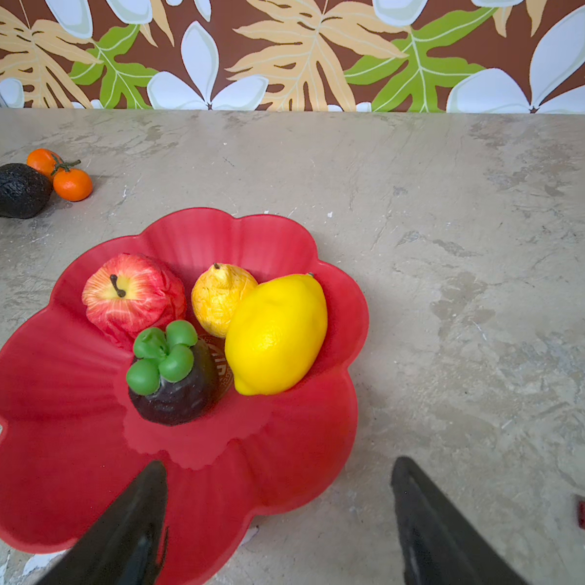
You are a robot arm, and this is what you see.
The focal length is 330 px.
If the robot picked up the lemon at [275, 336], it would carry it to the apple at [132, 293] by moving it to the left in the frame.
Horizontal move in the image needed to bring the fruit bowl at [256, 458] to the apple: left.
The way the lemon must go, vertically in the frame, to land at the fruit bowl at [256, 458] is down.
The vertical direction in the picture that takes the apple to the fruit bowl at [256, 458] is down.
